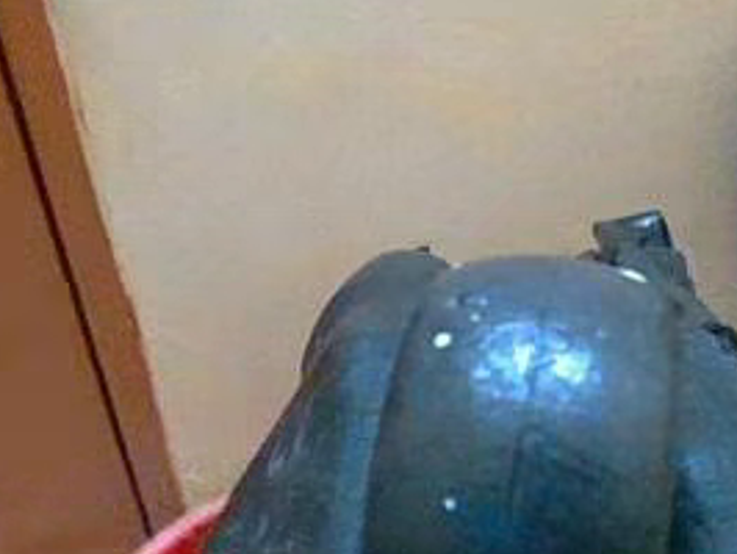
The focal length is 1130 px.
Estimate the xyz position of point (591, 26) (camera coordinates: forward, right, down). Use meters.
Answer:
(0.659, 0.133, -0.150)

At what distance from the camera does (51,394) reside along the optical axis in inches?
33.27

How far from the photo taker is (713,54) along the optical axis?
2.184 ft

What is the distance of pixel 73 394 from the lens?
2.772ft

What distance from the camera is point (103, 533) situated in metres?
0.92

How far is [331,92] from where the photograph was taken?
2.280 feet

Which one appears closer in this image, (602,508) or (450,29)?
(602,508)

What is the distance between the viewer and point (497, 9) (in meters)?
0.66

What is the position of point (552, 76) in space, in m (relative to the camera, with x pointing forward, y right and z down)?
(0.679, 0.113, -0.123)

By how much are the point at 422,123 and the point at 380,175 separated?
0.05 meters

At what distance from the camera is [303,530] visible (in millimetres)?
66

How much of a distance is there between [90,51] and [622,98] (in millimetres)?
326

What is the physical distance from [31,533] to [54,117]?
1.228 feet

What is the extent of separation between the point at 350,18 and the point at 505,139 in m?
0.12

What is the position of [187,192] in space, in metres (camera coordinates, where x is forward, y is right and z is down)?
(0.743, -0.117, -0.057)

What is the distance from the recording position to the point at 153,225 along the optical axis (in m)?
0.76

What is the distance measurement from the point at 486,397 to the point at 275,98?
65.3cm

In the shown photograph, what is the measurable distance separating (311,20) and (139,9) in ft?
0.34

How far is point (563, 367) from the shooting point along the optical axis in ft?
0.20
